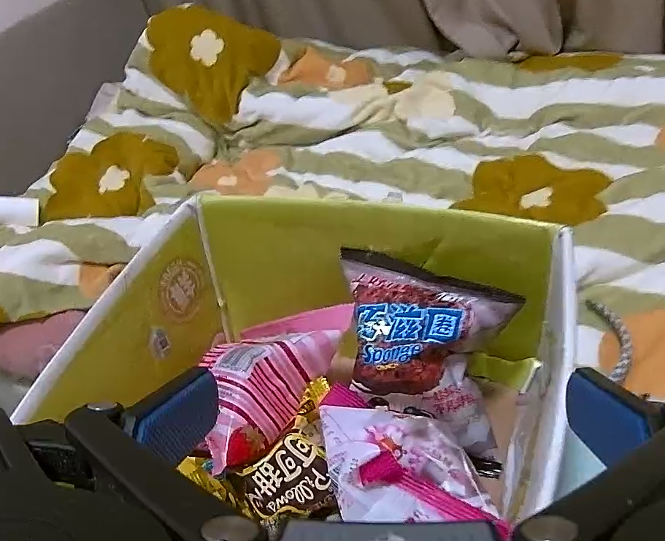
Q1. Give me the depth of the spot at <40, 169>.
A1. 114.3 centimetres

Q2. Estimate the distance from the camera to the spot at <565, 70>.
A2. 99.6 centimetres

Q3. How much distance lies between the spot at <104, 47> and the spot at <476, 113>, point to point?
A3. 101.3 centimetres

Q4. Camera distance of the spot at <172, 260>?
A4. 35.2 centimetres

Q5. how much deeper in the frame is the spot at <476, 113> than the spot at <412, 323>
A5. 67.4 centimetres

Q6. Of the spot at <247, 96> and the spot at <104, 47>, which is a longer way from the camera?
A6. The spot at <104, 47>

Q7. how far apart the spot at <412, 323> and the spot at <565, 70>
A7. 93.3 centimetres

